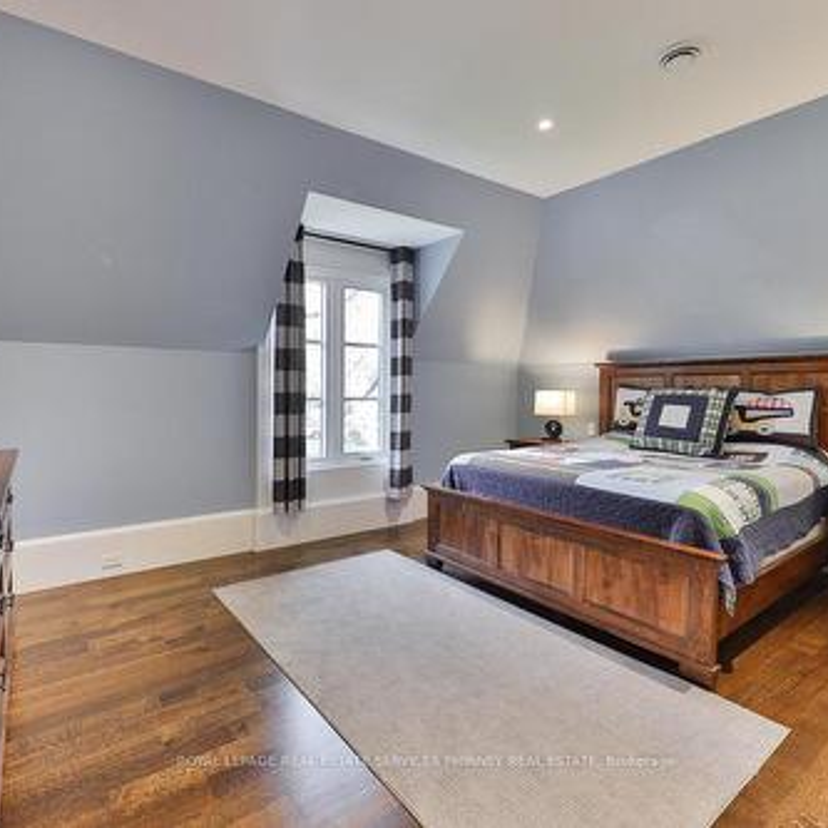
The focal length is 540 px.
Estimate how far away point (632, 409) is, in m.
4.145
